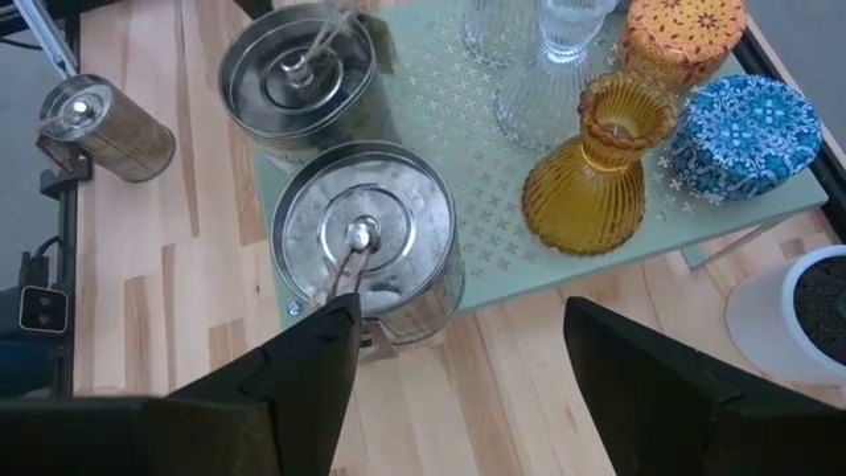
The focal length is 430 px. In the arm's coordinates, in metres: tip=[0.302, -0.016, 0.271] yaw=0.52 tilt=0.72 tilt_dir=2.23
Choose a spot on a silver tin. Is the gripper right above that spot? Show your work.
Silver tin: pixel (324, 111)
Where the gripper would land: (474, 371)
Error right in the picture ≈ -0.063 m
Error up in the picture ≈ 0.103 m
Picture right, in the arm's axes = (cos(yaw), sin(yaw)) = (cos(0.52), sin(0.52)) = (0.868, 0.497)
Picture up, in the arm's axes = (-sin(yaw), cos(yaw)) = (-0.497, 0.868)
Move = error right · picture right + error up · picture up = -0.063 · (0.868, 0.497) + 0.103 · (-0.497, 0.868) = (-0.106, 0.058) m
New position = tip + move = (0.302, -0.016) + (-0.106, 0.058) = (0.196, 0.042) m
Distance to move = √((-0.106)² + 0.058²) = 0.121 m
Lined up (within 0.02 m)? 0.121 ≥ 0.02, so no
